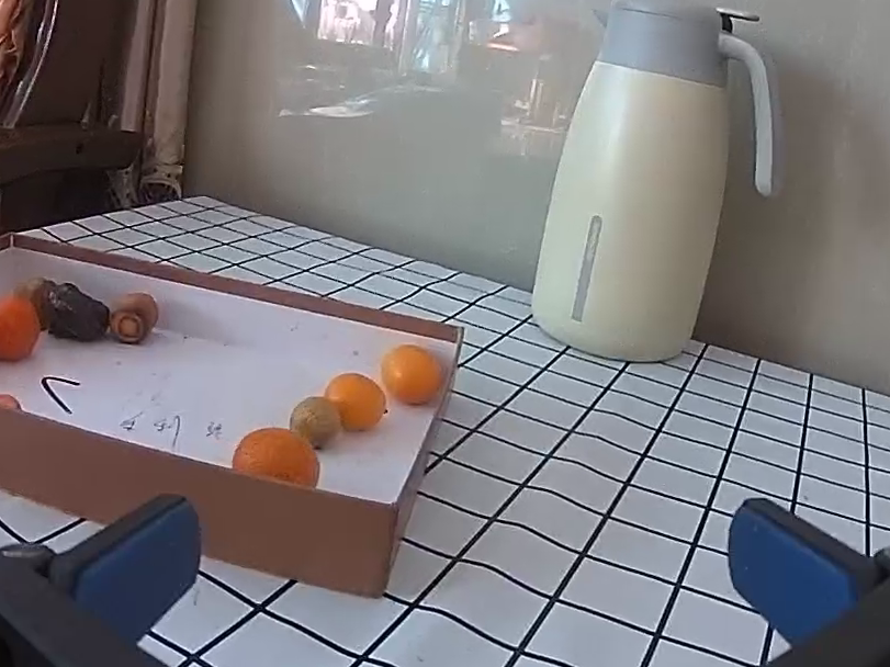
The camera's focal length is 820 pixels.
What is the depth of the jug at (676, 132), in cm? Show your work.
Physical size ≈ 27.1 cm
Opposite edges: (620, 358), (708, 7)
Apparent size = √((708 - 620)² + (358 - 7)²) = 362 px
Distance = focal length × physical size / apparent size = 820 × 27.1 / 362 = 61.4 cm
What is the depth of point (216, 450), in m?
0.40
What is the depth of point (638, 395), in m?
0.57
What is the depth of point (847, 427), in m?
0.56
